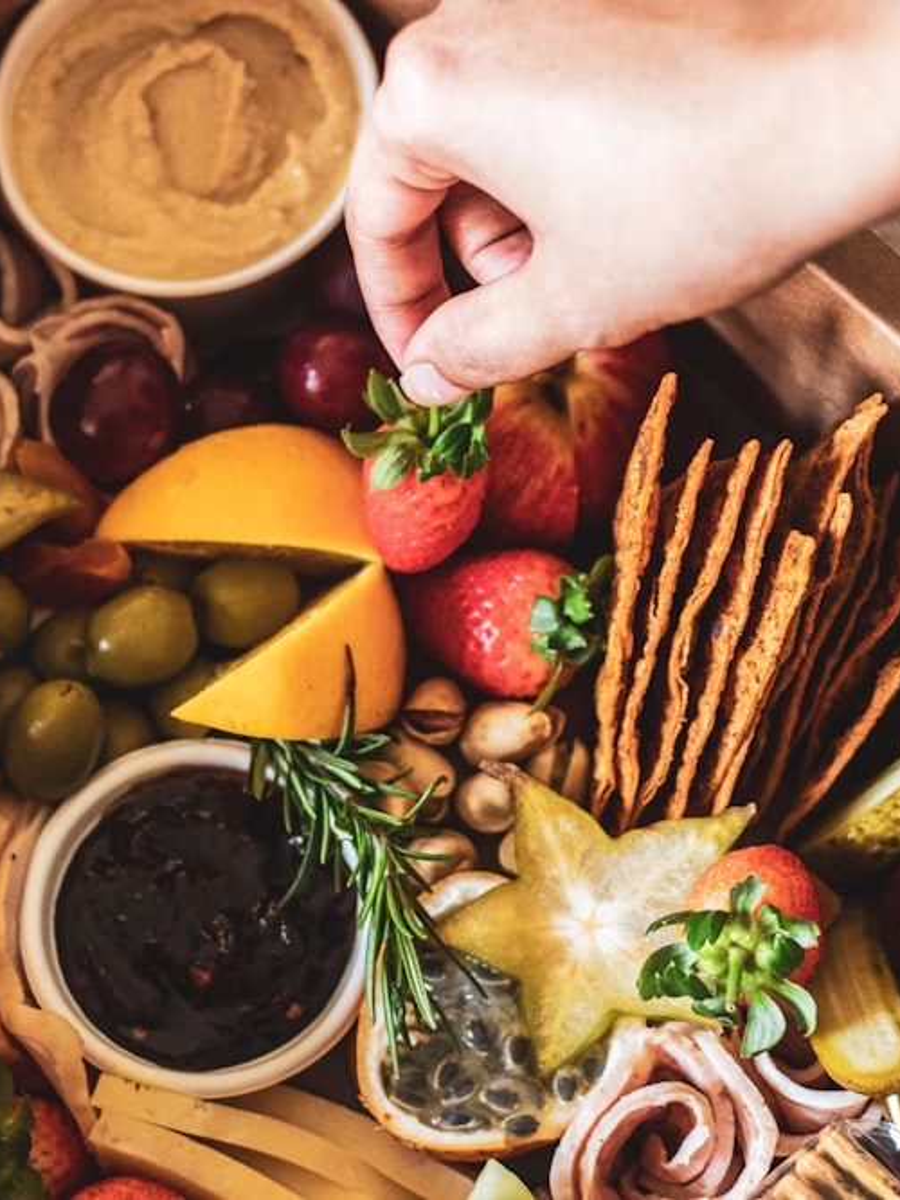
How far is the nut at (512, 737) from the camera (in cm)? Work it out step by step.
Endpoints: (459, 737), (565, 725)
Physical size: about 2.3 cm
Size in the image = sqrt((565 - 459)^2 + (737 - 725)^2) = 107 px
Focal length: about 3040 px
Depth = focal length * physical size / size in the image = 3040 * 2.3 / 107 = 65.3 cm
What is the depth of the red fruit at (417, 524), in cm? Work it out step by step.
Endpoints: (360, 495), (486, 495)
Physical size: about 2.6 cm
Size in the image = 486 - 360 = 126 px
Depth = focal length * physical size / size in the image = 3040 * 2.6 / 126 = 62.7 cm
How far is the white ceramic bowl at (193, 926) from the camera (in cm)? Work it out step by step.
Endpoints: (193, 741), (193, 1096)
Physical size: about 7.5 cm
Size in the image = 1096 - 741 = 355 px
Depth = focal length * physical size / size in the image = 3040 * 7.5 / 355 = 64.2 cm
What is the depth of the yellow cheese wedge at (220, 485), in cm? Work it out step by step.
Endpoints: (96, 537), (377, 554)
Physical size: about 6.0 cm
Size in the image = sqrt((377 - 96)^2 + (554 - 537)^2) = 282 px
Depth = focal length * physical size / size in the image = 3040 * 6.0 / 282 = 64.7 cm
